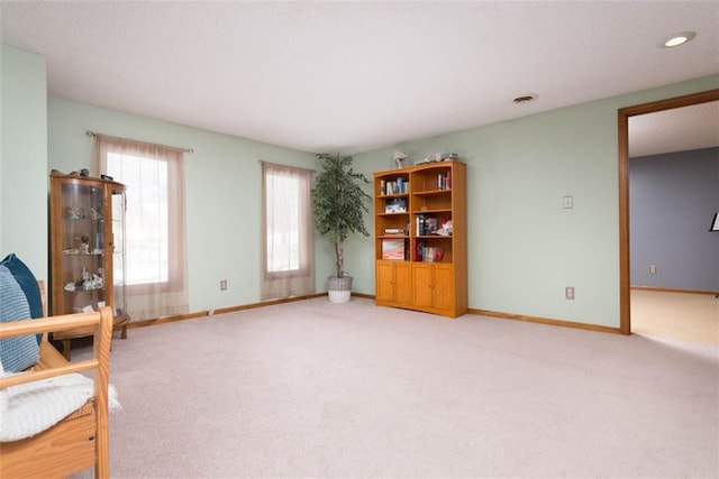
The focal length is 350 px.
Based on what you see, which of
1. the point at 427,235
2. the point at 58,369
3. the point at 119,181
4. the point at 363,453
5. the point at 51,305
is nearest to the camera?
the point at 58,369

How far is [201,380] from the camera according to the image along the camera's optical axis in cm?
244

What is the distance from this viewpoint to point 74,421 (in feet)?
3.65

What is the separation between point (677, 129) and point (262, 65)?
5.58 m

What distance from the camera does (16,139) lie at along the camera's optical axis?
2.54m

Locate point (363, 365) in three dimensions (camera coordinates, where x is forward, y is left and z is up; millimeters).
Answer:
(2709, -30, -965)

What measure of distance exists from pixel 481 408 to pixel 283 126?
12.2 feet

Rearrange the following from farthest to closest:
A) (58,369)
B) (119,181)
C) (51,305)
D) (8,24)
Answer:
1. (119,181)
2. (51,305)
3. (8,24)
4. (58,369)

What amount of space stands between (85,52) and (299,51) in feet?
5.19

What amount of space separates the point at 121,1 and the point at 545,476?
324cm

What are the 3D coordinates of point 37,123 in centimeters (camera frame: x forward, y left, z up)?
(263, 240, 86)

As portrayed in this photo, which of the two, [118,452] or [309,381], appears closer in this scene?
[118,452]

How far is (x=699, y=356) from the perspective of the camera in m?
2.86

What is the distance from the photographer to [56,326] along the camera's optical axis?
1006mm

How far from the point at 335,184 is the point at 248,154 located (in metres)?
1.32

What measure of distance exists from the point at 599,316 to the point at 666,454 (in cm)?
234

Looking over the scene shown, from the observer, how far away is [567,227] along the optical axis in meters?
3.85

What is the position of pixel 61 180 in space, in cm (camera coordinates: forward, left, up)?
(302, 255, 51)

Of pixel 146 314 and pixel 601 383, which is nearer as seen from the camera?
pixel 601 383

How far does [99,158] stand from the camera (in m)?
3.62

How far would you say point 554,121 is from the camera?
392 cm

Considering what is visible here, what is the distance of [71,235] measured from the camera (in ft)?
10.3
